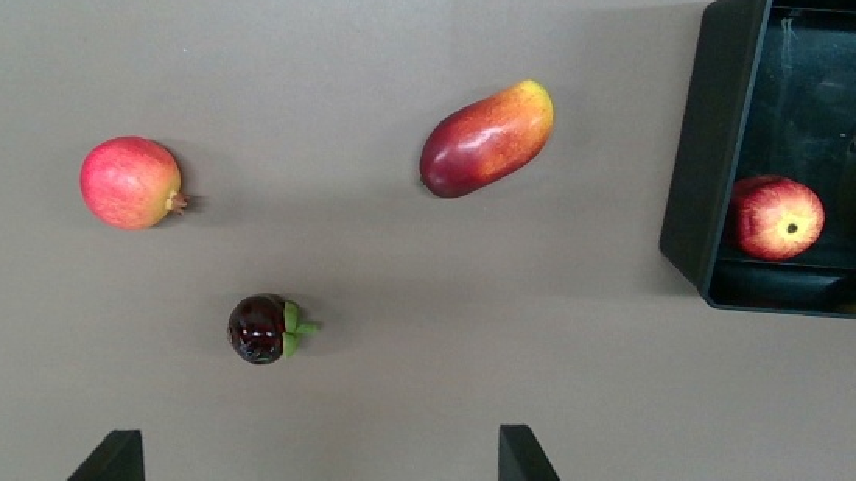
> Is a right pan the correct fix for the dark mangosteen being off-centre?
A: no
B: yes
A: no
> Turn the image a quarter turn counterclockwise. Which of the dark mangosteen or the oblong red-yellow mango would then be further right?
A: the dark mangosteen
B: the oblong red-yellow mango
A: the dark mangosteen
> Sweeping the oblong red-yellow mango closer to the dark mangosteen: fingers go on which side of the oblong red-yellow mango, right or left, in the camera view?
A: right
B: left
A: right
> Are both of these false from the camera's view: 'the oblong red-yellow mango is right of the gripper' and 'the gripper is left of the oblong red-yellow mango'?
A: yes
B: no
B: no
